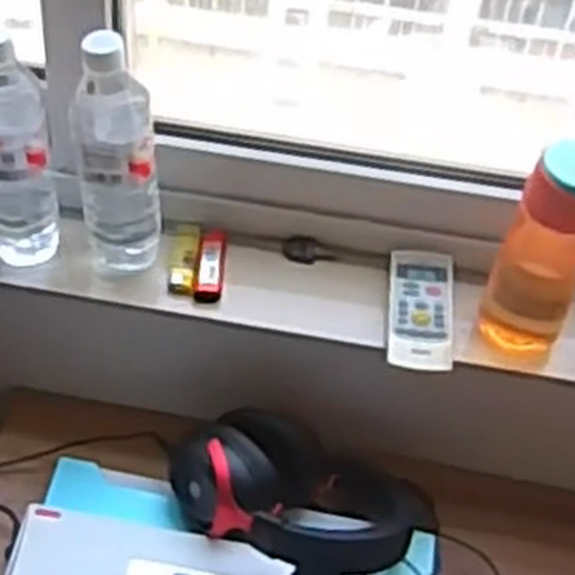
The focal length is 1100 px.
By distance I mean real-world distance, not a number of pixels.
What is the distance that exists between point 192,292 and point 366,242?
0.166m

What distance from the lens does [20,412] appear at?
106.1 centimetres

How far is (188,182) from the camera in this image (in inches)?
40.68

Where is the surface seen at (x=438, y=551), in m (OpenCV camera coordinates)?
(0.138, 0.240, 1.006)

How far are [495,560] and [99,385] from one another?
1.342 ft

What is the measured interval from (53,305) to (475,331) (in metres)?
0.389

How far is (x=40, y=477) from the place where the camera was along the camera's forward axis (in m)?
1.026

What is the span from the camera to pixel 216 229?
1.038 metres

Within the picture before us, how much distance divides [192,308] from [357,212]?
17.2cm

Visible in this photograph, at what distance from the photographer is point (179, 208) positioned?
1.042 metres

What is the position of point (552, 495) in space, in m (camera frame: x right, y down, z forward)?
(0.258, 0.204, 1.096)

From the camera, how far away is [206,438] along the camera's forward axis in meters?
0.976

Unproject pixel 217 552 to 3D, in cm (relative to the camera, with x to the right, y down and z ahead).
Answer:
(-6.0, 22.9, 93.9)

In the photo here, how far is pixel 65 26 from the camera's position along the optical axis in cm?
91.6

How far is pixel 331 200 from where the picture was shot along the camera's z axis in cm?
102.4

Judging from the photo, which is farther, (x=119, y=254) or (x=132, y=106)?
(x=119, y=254)

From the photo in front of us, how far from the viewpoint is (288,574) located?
0.914 metres

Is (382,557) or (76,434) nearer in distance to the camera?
(382,557)

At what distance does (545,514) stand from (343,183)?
1.222ft

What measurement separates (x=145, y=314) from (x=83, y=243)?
0.282ft
